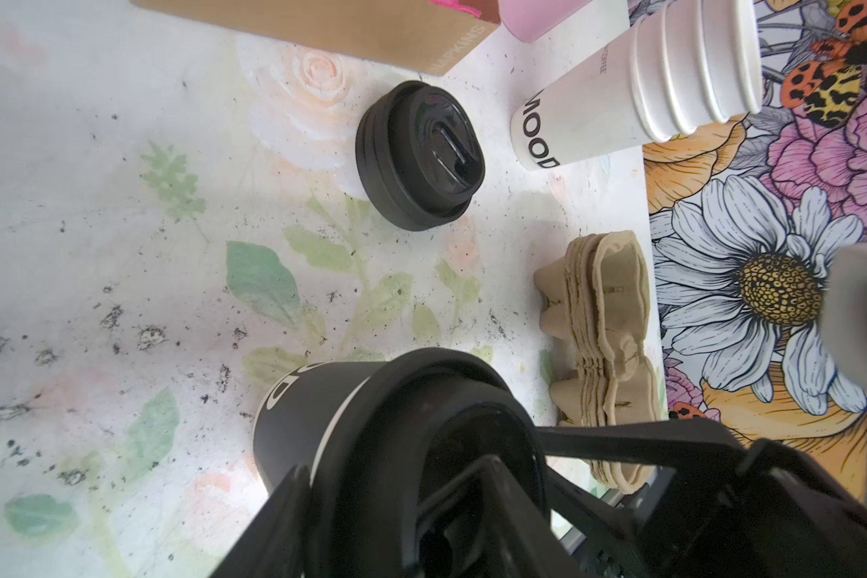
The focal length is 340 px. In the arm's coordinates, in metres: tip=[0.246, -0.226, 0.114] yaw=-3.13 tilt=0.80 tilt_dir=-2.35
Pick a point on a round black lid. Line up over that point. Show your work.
Round black lid: pixel (387, 420)
Where the gripper would land: (280, 403)
Error right in the image: about -0.005 m (as if seen from straight overhead; perspective puts the point's pixel right of the landing spot)
Error up in the image: about 0.018 m (as if seen from straight overhead; perspective puts the point's pixel below the landing spot)
Image right, in the arm's axes = (cos(yaw), sin(yaw)) = (cos(-3.13), sin(-3.13)) = (-1.000, -0.012)
Image up, in the arm's axes = (-sin(yaw), cos(yaw)) = (0.012, -1.000)
Move = error right * image right + error up * image up = -0.005 * (-1.000, -0.012) + 0.018 * (0.012, -1.000) = (0.005, -0.018) m
New position = tip + move = (0.246, -0.226) + (0.005, -0.018) = (0.251, -0.244) m
Distance to move = sqrt(0.005^2 + (-0.018)^2) = 0.019 m
Lined up before the move (within 0.02 m)? 0.019 < 0.02, so yes
